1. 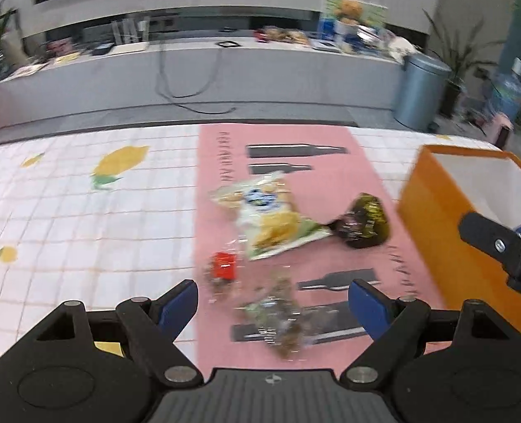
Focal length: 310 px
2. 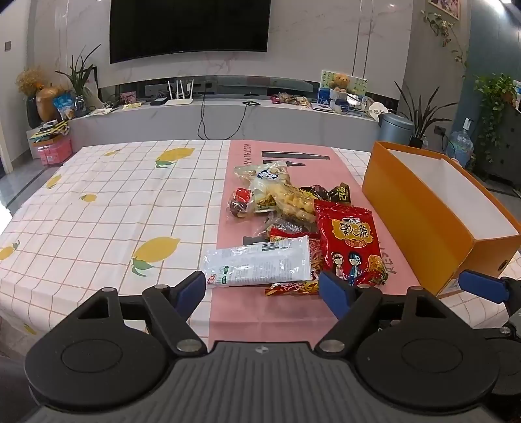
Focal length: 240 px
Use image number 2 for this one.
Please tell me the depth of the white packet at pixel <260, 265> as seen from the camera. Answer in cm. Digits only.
26.0
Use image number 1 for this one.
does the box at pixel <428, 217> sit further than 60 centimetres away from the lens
No.
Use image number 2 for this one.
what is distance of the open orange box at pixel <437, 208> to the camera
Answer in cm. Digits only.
24.4
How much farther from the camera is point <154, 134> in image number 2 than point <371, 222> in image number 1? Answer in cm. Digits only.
121.8
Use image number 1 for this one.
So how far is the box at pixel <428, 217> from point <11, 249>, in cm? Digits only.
56.2
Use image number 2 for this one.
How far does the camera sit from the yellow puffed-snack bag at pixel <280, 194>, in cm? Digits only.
31.7
